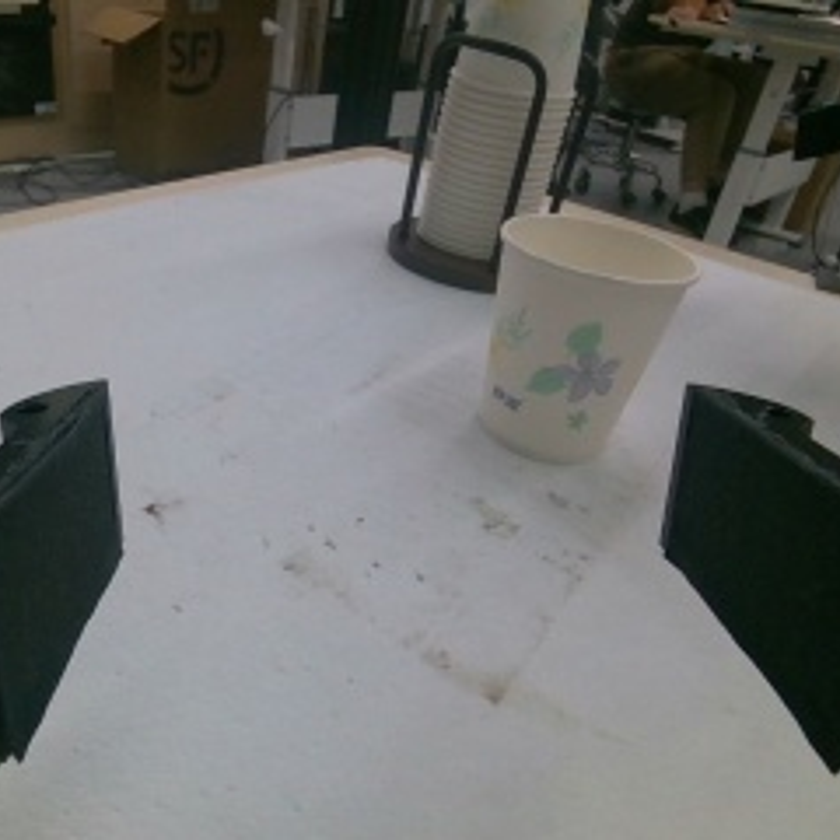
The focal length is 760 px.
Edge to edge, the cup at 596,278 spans 6 cm.
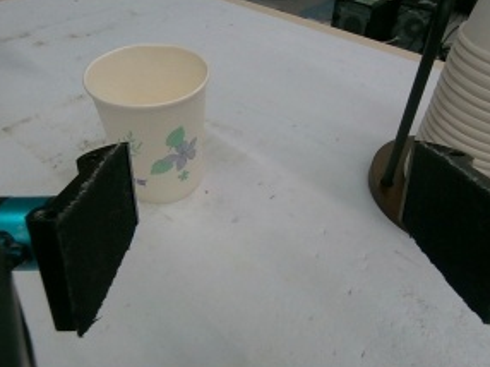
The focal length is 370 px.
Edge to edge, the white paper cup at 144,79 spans 6 cm.
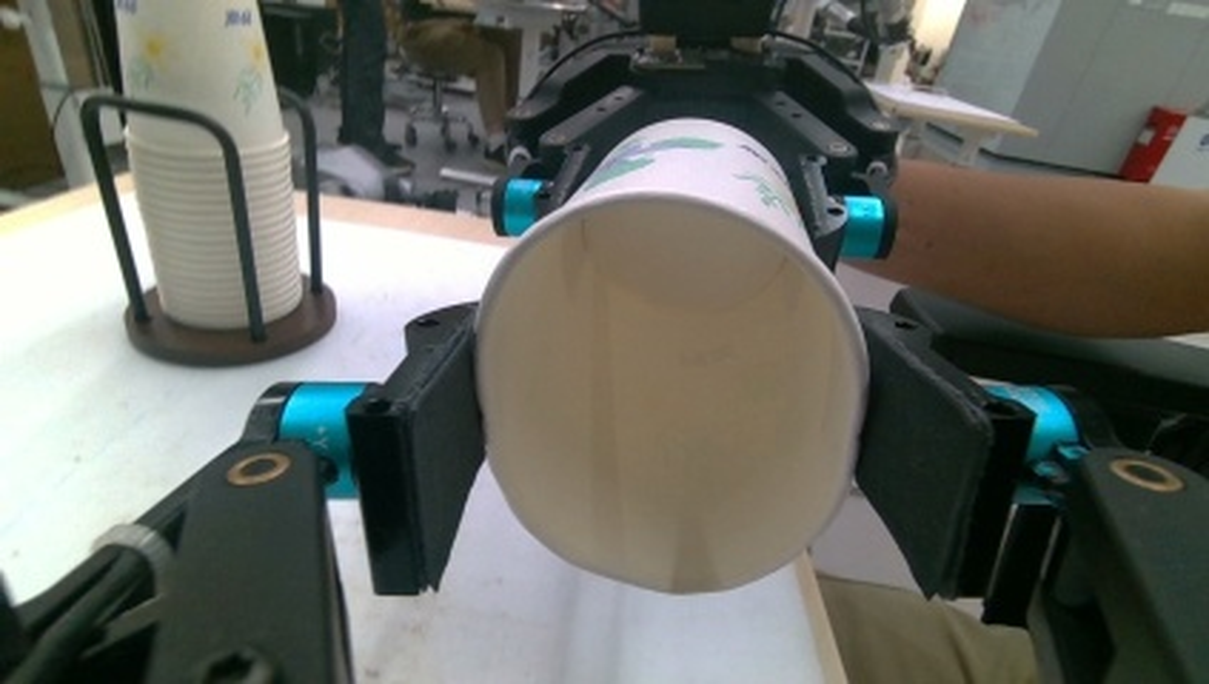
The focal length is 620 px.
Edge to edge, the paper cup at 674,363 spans 6 cm.
